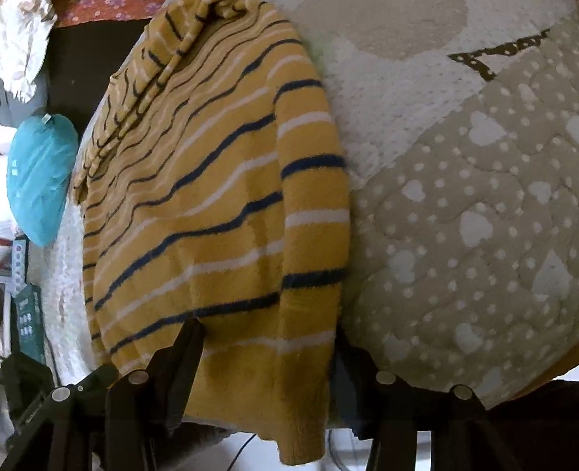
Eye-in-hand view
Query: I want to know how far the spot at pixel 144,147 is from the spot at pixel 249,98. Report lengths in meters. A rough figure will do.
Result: 0.15 m
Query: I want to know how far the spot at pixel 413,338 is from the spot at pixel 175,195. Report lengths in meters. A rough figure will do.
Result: 0.16 m
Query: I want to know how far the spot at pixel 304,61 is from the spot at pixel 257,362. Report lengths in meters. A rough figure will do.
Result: 0.15 m
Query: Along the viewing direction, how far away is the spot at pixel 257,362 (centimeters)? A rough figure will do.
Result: 11 cm
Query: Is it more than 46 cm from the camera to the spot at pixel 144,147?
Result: no
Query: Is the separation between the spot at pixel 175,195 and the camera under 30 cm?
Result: yes
